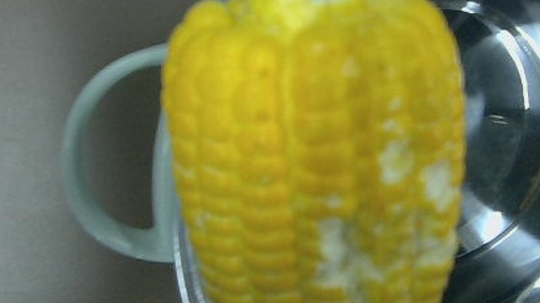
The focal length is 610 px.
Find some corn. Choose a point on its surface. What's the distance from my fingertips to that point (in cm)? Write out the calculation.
Where the fingertips would meet: pixel (311, 284), depth ≈ 16.0 cm
Corn: pixel (314, 86), depth ≈ 10.3 cm
Ahead = object depth − fingertip depth = 10.3 − 16.0 = -5.7 cm
Right of the fingertips ≈ -0.4 cm
Down from the fingertips ≈ -5.4 cm
Distance = √(ahead² + right² + down²) = √((-5.7)² + (-0.4)² + (-5.4)²) = 7.9 cm
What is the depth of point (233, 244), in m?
0.114
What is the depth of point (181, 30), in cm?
11.8
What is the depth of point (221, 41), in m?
0.109
